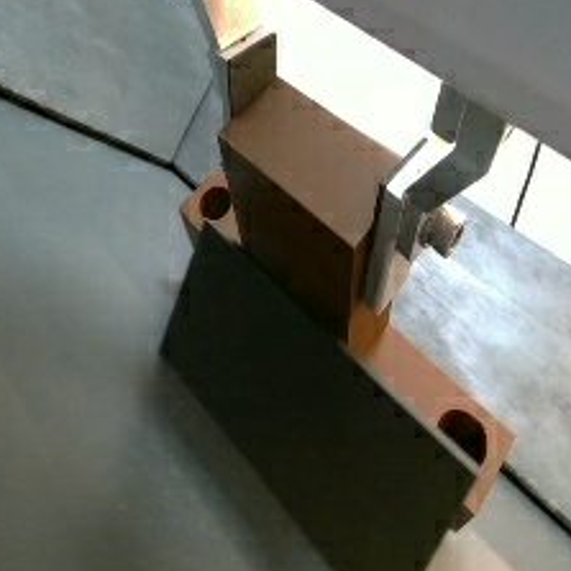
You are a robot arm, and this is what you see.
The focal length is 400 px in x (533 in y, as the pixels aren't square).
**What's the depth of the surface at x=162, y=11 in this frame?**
Along the camera's viewing axis, the surface at x=162, y=11 is 50.5 centimeters out.

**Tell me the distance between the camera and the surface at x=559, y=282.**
The distance between the lens and the surface at x=559, y=282 is 38.3 centimeters.

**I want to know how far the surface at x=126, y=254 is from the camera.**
The z-distance from the camera to the surface at x=126, y=254 is 23.4 centimeters.

